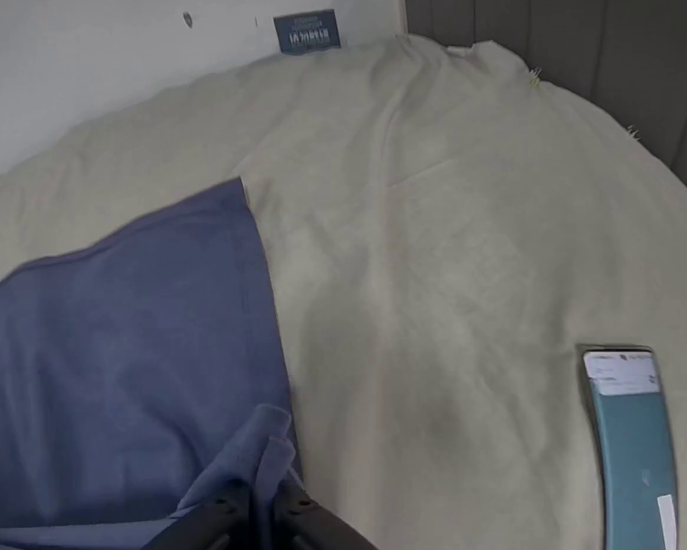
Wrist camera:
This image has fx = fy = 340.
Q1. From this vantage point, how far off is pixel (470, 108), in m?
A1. 0.377 meters.

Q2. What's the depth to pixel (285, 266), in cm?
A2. 22.2 centimeters.

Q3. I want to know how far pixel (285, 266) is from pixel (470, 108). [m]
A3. 0.324 meters.

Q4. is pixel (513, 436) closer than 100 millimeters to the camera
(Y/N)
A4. N.

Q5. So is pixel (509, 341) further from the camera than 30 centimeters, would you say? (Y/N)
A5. N.

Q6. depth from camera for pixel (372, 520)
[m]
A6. 0.123 meters.

